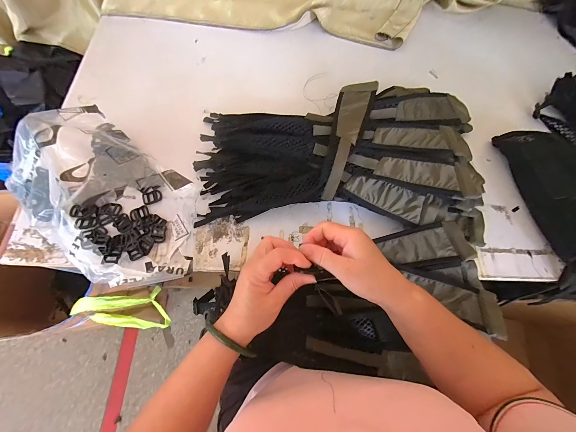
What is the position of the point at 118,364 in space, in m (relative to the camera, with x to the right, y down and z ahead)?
(-0.696, 0.609, 1.036)

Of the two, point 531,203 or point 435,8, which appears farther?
point 435,8

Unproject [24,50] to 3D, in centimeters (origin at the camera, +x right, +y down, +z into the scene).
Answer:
(-85.2, -53.6, 81.6)

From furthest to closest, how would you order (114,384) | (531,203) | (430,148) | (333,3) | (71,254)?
1. (114,384)
2. (333,3)
3. (531,203)
4. (430,148)
5. (71,254)

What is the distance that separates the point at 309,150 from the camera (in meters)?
0.484

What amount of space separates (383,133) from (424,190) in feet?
0.456

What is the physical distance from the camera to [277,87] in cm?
60.8

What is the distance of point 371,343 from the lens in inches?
16.64

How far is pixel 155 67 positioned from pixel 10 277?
0.947m

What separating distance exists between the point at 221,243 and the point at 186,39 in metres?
0.566

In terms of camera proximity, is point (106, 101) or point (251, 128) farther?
point (106, 101)

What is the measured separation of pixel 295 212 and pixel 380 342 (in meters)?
0.279

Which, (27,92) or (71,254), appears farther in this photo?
(27,92)

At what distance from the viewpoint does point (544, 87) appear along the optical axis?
1.947 feet

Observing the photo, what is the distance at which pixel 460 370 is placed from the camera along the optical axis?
0.911ft

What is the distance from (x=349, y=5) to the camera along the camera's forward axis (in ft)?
2.391

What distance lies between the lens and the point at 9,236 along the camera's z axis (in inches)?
18.81

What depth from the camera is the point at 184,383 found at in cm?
27.8

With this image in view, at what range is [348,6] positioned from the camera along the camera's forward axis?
0.730 metres

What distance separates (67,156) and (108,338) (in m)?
0.944

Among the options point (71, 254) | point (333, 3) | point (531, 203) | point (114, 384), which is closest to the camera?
point (71, 254)

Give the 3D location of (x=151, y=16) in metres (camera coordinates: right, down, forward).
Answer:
(-0.375, -0.548, 0.694)

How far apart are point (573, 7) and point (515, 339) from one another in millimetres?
1346
